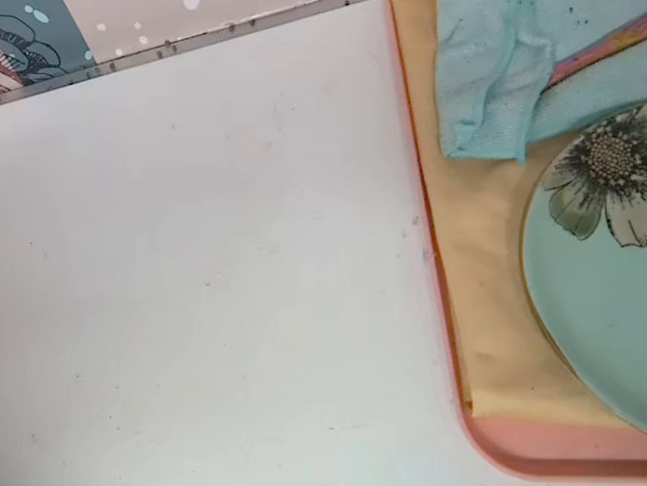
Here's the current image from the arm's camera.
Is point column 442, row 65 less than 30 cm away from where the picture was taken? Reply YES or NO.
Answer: NO.
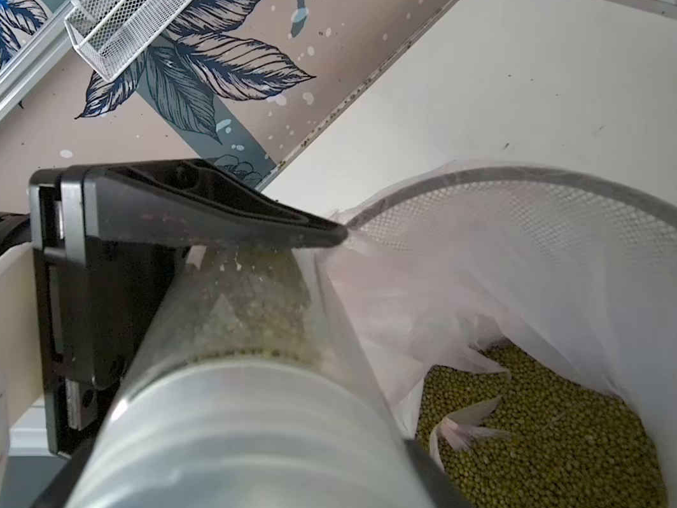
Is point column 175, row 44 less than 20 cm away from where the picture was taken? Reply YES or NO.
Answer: NO.
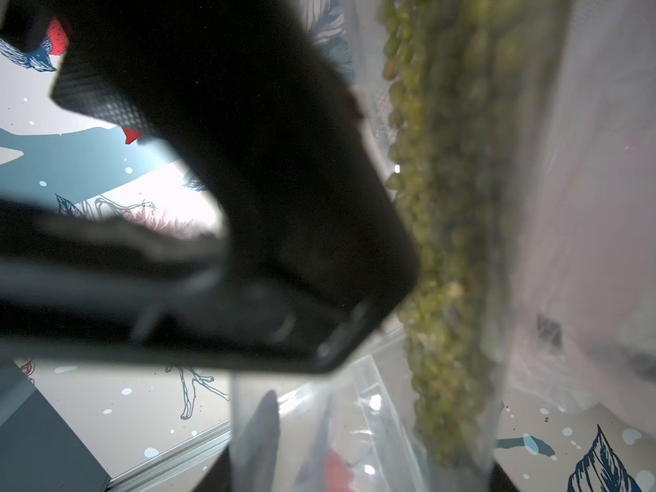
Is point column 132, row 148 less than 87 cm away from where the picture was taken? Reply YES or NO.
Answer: YES.
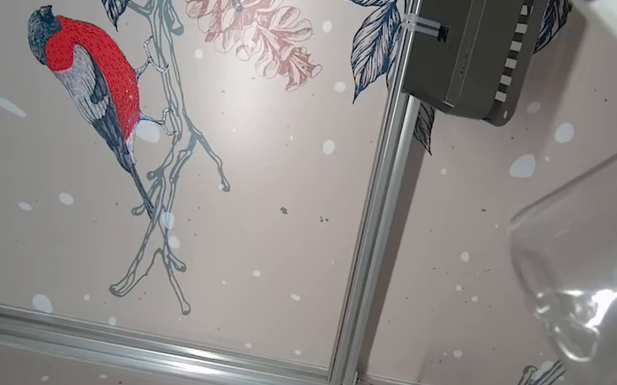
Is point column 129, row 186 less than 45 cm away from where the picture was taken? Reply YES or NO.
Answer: NO.
